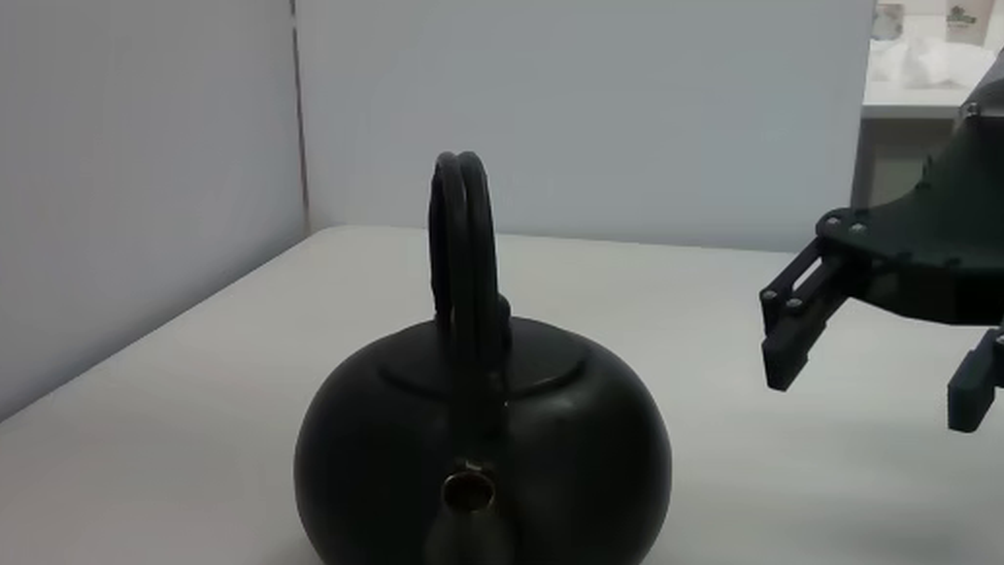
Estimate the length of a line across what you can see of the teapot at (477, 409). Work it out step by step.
Physical size ≈ 12.0 cm
Edge pixels: (363, 349), (666, 508)
Apparent size = √((666 - 363)² + (508 - 349)²) = 342 px
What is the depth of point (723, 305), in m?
0.728
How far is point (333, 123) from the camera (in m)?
0.897
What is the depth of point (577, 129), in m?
0.849
